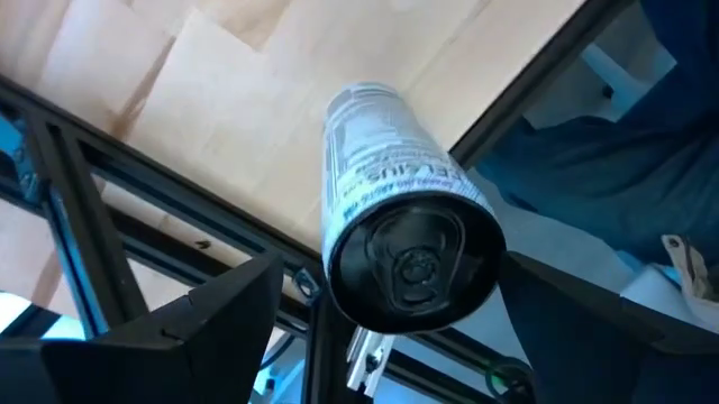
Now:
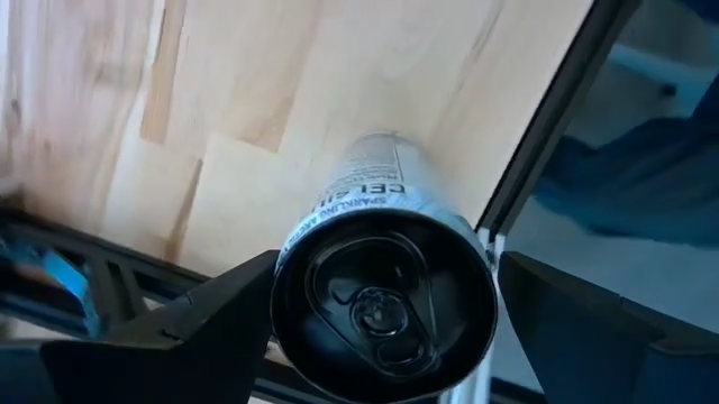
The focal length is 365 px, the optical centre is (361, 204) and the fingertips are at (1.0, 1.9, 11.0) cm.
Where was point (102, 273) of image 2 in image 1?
[41, 134]
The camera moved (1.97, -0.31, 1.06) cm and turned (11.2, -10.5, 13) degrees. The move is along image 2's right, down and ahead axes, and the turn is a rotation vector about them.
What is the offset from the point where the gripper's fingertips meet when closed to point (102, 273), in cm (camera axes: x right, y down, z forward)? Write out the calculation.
Match in image 1: (41, 134)
Lens distortion: small
Without the rotation = (41, 134) rotated by (-11.2, 10.5, -13) degrees = (145, 267)
Shift in x = 145 − 102 = 43 px
Pixels from centre = 145 − 361 = -216 px
Depth = (focal length × move right − pixels from centre × move ahead) ÷ shift = (365 × 1.97 − (-216) × 1.06) ÷ 43 = (719.05 − (-228.96)) ÷ 43 = 948.01 ÷ 43 = 22.0 cm
Right of the camera ≈ -15.8 cm
Down from the camera ≈ 4.2 cm
From the fingertips = (right, down, depth) − fingertips = (-15.8, 4.2, 22.0) − (1.0, 1.9, 11.0) = (-16.8, 2.3, 11.0) cm
Would the fingertips close on that exact spot? no
